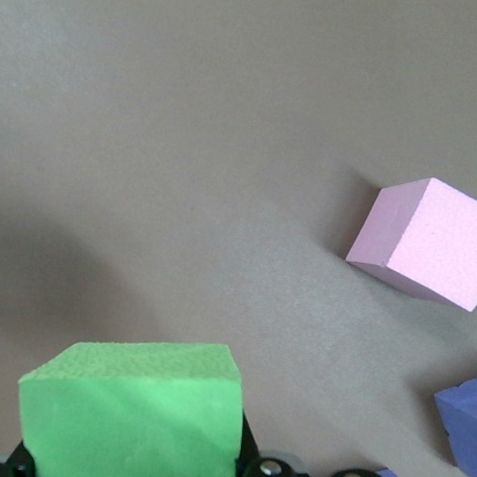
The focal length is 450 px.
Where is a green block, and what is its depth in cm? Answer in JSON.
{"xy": [132, 425], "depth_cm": 11.3}
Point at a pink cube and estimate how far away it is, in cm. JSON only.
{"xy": [431, 241], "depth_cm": 26.3}
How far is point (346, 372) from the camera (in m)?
0.327
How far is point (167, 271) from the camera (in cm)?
32.4
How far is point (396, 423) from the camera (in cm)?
32.8
